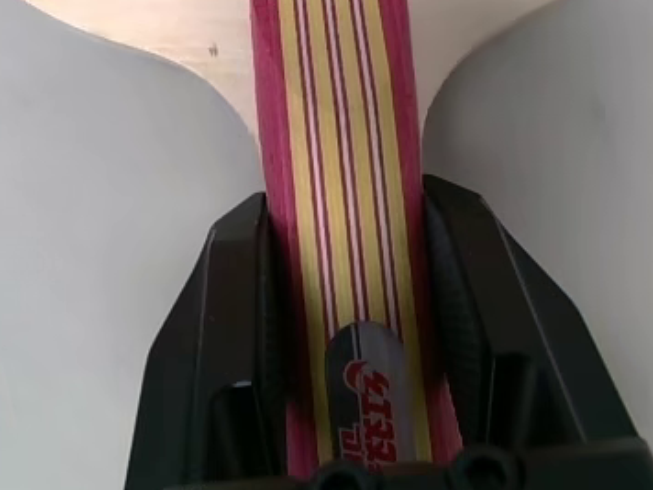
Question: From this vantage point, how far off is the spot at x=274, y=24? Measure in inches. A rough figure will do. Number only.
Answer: 5

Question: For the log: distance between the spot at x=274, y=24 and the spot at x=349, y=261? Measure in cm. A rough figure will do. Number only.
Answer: 4

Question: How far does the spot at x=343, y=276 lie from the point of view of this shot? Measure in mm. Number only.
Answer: 117

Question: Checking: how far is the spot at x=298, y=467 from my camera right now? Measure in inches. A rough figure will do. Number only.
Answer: 5

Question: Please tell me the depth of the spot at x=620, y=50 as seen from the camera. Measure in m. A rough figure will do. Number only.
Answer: 0.17

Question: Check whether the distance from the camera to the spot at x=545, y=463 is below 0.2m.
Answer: Yes.

